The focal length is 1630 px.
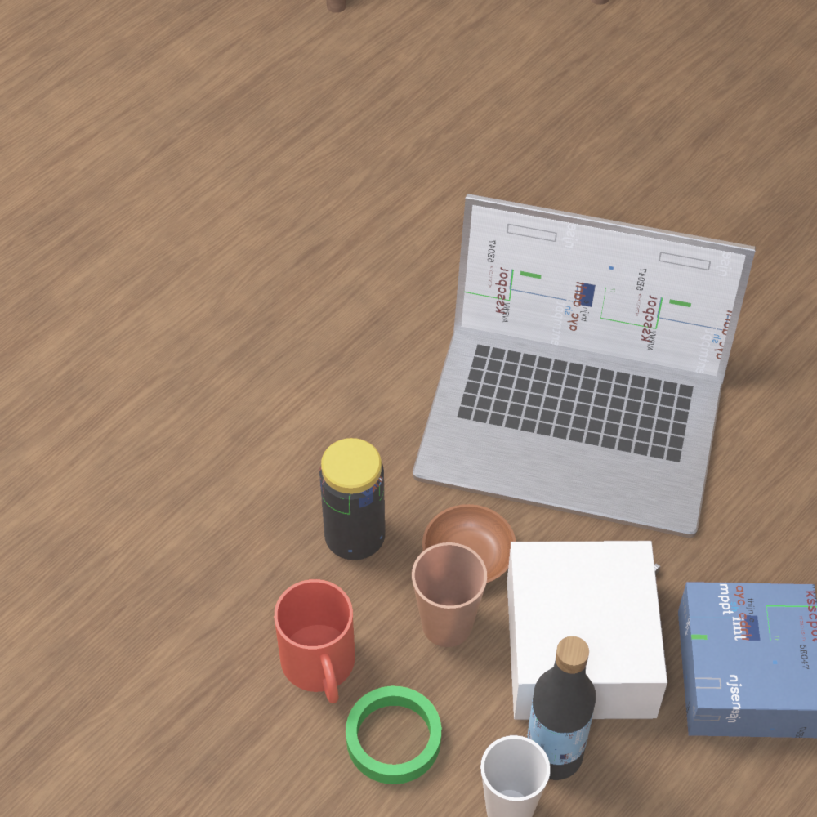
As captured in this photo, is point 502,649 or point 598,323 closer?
point 502,649

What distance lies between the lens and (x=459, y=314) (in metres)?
1.967

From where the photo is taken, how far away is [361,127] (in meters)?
2.201

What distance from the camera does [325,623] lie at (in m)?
1.757

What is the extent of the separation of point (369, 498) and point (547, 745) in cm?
31.6

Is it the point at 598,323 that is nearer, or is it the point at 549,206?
the point at 598,323

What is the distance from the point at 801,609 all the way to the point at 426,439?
0.468 meters

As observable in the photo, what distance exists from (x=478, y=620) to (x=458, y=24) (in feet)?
3.123

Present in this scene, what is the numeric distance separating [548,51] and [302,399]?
2.237ft

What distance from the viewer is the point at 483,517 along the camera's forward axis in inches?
71.95

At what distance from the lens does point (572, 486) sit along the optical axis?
1.855 metres

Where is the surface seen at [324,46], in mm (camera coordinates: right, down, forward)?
(-118, -509, 2293)

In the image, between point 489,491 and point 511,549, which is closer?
point 511,549

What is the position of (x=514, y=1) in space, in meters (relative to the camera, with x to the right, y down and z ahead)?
(0.153, -0.588, 2.349)

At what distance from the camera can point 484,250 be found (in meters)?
1.891

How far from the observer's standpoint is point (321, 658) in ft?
5.413

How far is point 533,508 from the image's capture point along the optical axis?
6.076 feet
